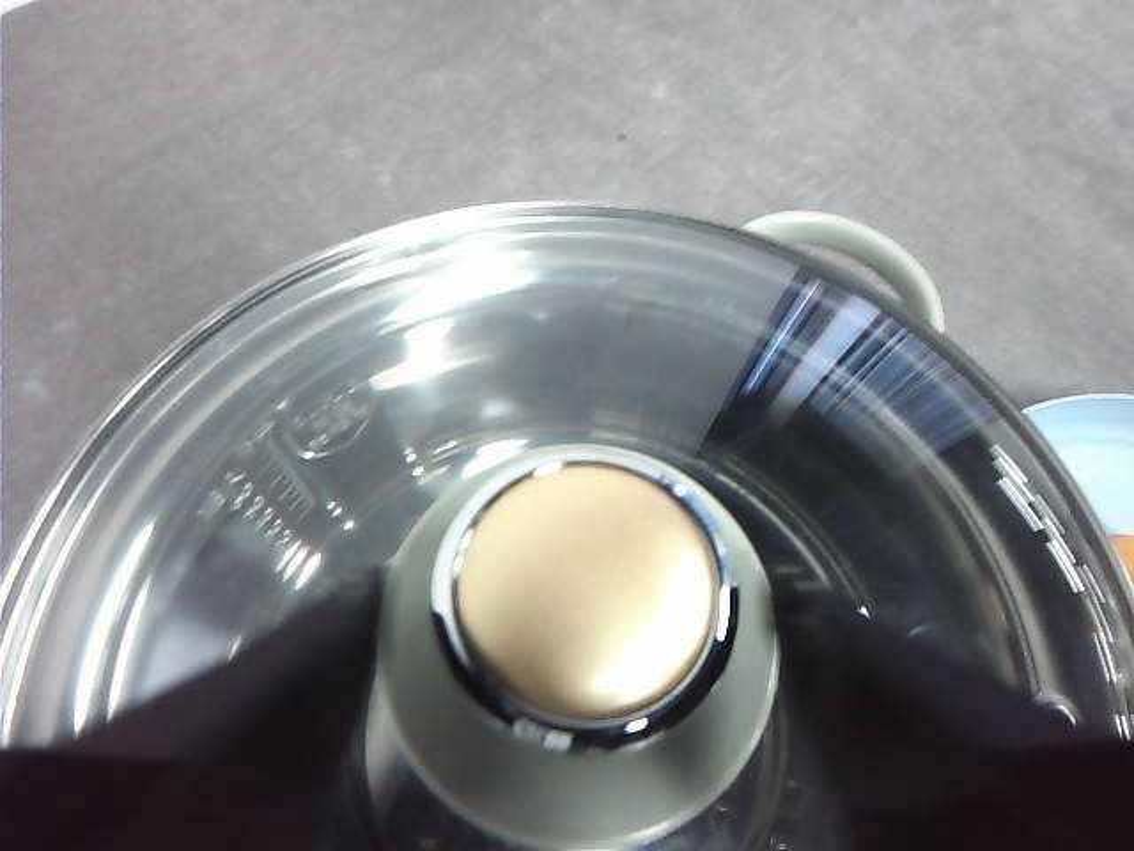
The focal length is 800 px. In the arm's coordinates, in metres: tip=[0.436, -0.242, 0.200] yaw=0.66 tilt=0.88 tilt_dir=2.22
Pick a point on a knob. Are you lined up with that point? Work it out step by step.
Knob: pixel (589, 612)
Spot straight below the gripper: (579, 589)
Gap right in the image ~ 0.001 m
Gap up in the image ~ -0.006 m
Image right, in the arm's axes = (cos(yaw), sin(yaw)) = (cos(0.66), sin(0.66)) = (0.790, 0.613)
Image up, in the arm's axes = (-sin(yaw), cos(yaw)) = (-0.613, 0.790)
Move = gap right * image right + gap up * image up = 0.001 * (0.790, 0.613) + (-0.006) * (-0.613, 0.790) = (0.004, -0.004) m
New position = tip + move = (0.436, -0.242) + (0.004, -0.004) = (0.440, -0.246) m
Length of the move = sqrt(0.004**2 + (-0.004)**2) = 0.006 m
Lined up (within 0.02 m)? 0.006 < 0.02, so yes
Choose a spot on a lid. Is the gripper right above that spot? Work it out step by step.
Lid: pixel (534, 355)
Spot straight below the gripper: (579, 589)
Gap right in the image ~ -0.011 m
Gap up in the image ~ 0.083 m
Image right, in the arm's axes = (cos(yaw), sin(yaw)) = (cos(0.66), sin(0.66)) = (0.790, 0.613)
Image up, in the arm's axes = (-sin(yaw), cos(yaw)) = (-0.613, 0.790)
Move = gap right * image right + gap up * image up = -0.011 * (0.790, 0.613) + 0.083 * (-0.613, 0.790) = (-0.060, 0.059) m
New position = tip + move = (0.436, -0.242) + (-0.060, 0.059) = (0.376, -0.183) m
Length of the move = sqrt((-0.060)**2 + 0.059**2) = 0.084 m
Lined up (within 0.02 m)? 0.084 >= 0.02, so no
